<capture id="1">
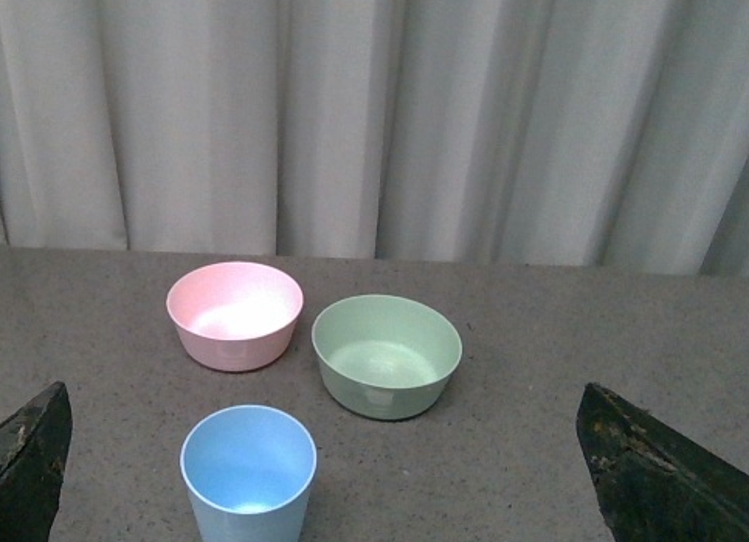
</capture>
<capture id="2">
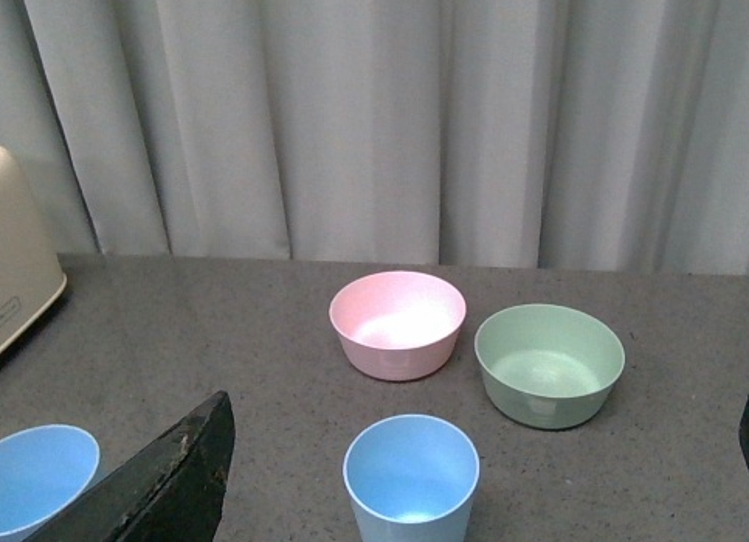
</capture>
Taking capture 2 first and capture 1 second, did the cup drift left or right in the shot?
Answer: left
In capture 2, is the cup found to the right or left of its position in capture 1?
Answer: right
